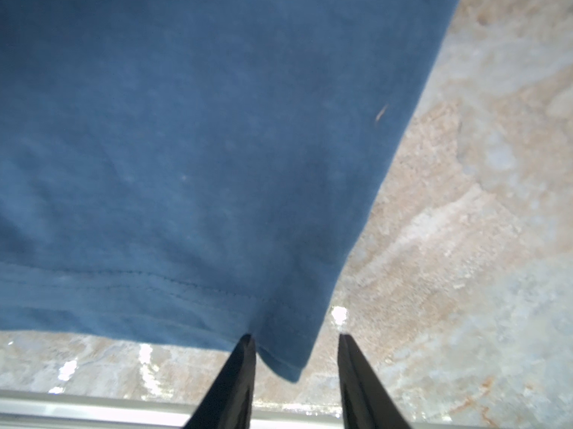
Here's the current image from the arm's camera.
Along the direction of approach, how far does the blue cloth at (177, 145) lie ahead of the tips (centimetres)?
1.2 cm
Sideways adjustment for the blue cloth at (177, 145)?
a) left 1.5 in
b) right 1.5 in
a
